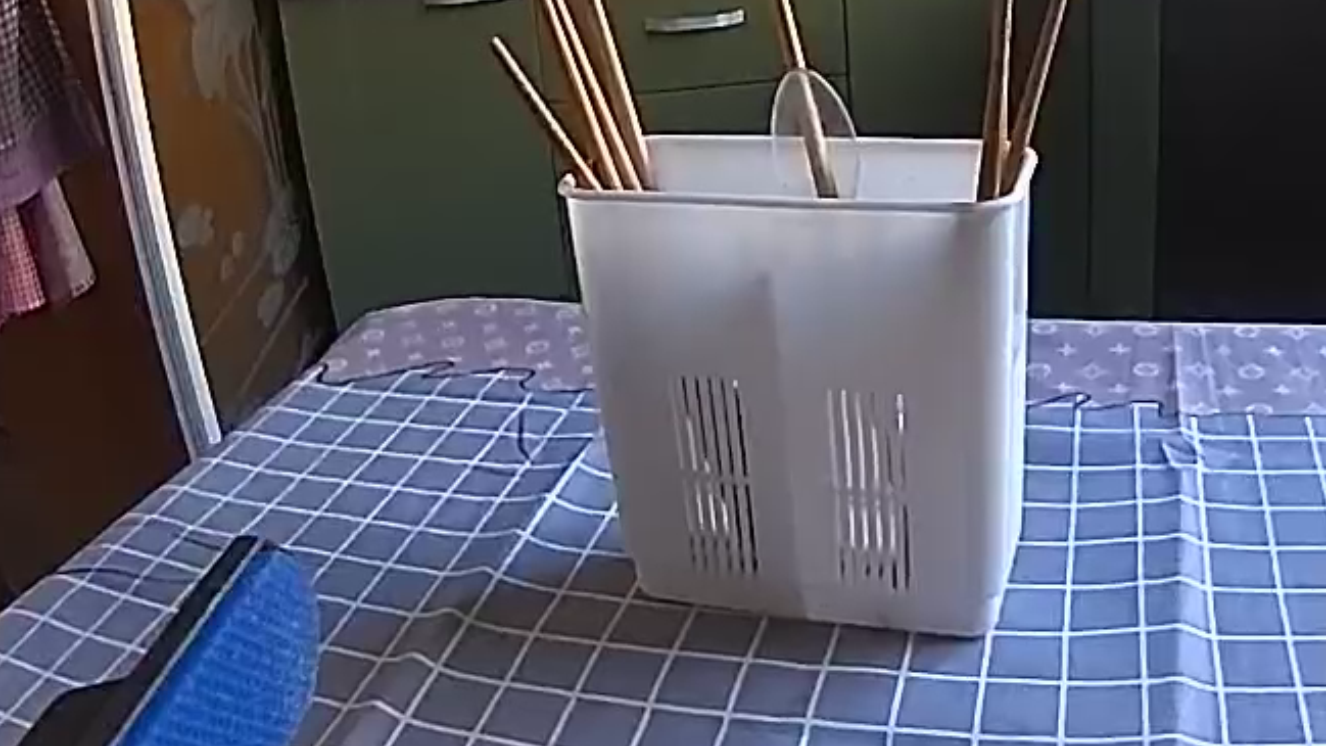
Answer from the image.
Query: the white utensil holder broader than 20 centimetres
Result: no
